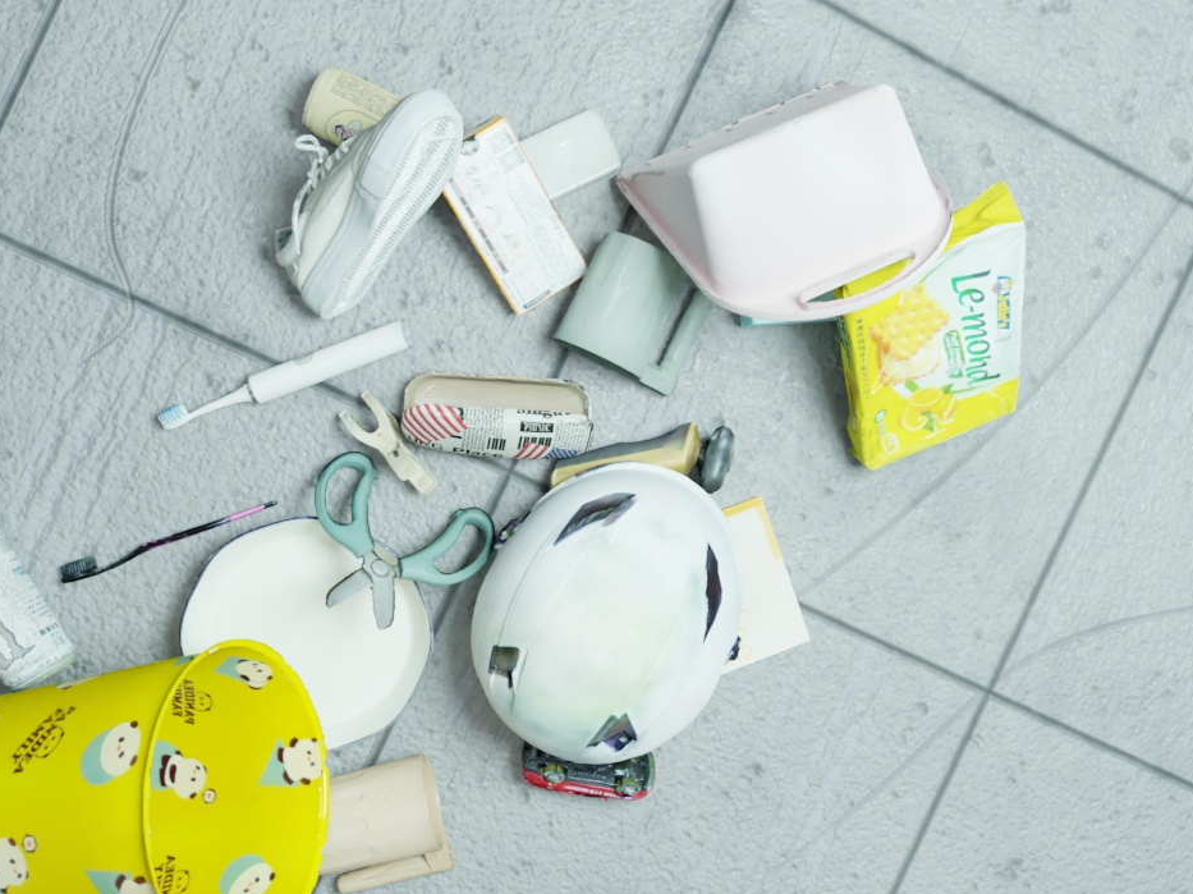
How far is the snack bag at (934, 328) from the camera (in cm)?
99.4
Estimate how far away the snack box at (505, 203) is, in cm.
98.5
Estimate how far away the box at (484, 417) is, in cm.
99.5
